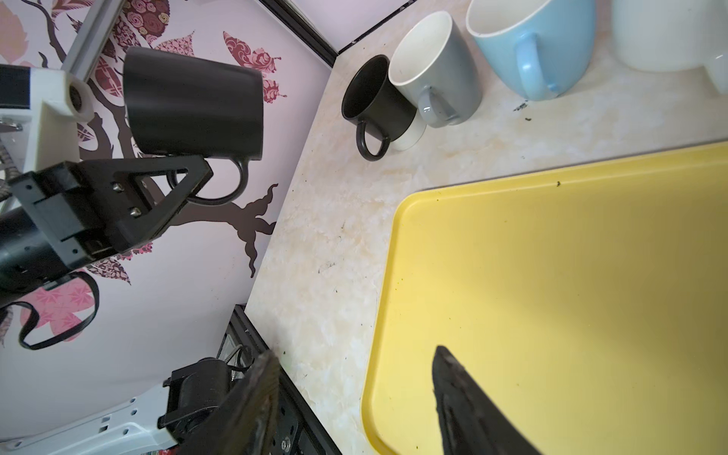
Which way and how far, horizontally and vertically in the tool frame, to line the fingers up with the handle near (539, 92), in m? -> 0.141 m to the right, then 0.082 m up
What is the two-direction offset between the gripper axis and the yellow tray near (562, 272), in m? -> 0.167 m to the right, then 0.040 m down
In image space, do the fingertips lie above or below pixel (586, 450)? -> above
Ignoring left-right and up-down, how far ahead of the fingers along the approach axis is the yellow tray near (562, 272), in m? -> 0.105 m
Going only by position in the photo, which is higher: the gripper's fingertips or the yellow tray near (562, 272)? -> the yellow tray near (562, 272)
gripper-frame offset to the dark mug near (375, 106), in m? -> 0.023 m to the right, then 0.063 m up, then 0.284 m forward
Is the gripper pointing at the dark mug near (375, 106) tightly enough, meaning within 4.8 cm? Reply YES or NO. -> NO
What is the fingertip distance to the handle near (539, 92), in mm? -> 224 mm
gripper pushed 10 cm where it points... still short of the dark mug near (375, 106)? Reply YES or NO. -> YES
